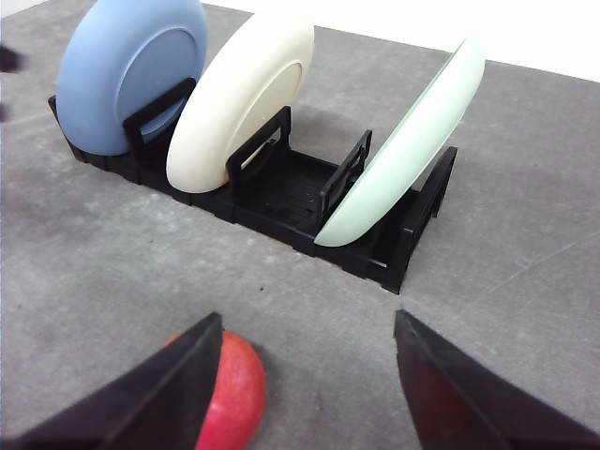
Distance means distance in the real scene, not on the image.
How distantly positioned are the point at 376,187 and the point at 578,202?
0.967 ft

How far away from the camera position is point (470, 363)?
0.093 m

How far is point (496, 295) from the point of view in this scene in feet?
1.186

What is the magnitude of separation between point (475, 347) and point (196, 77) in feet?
1.302

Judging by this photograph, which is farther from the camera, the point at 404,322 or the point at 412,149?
the point at 412,149

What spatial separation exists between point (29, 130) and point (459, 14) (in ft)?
2.023

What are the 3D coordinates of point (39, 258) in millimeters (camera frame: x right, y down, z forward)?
(-246, 32, 390)

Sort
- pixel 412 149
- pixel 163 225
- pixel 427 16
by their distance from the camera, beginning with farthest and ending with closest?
pixel 427 16, pixel 163 225, pixel 412 149

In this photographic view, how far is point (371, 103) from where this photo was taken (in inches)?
22.51

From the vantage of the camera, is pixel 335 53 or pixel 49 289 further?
pixel 335 53

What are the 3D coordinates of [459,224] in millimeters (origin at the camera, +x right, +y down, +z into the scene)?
(150, 1, 419)

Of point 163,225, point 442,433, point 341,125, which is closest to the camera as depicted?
point 442,433

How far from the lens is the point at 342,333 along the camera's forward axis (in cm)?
33.8

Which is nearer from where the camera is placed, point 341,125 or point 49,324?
point 49,324

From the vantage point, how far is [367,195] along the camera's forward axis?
0.267 m

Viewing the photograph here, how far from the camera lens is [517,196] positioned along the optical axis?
1.461 ft

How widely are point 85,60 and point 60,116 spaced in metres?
0.069

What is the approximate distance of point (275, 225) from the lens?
39.4 centimetres

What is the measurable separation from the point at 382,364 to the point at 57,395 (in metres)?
0.237

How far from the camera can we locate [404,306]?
35.5 centimetres

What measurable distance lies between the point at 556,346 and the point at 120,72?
424 millimetres

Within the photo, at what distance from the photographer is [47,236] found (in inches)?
16.11

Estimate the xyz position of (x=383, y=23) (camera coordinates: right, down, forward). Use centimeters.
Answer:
(12.5, -32.9, 70.1)
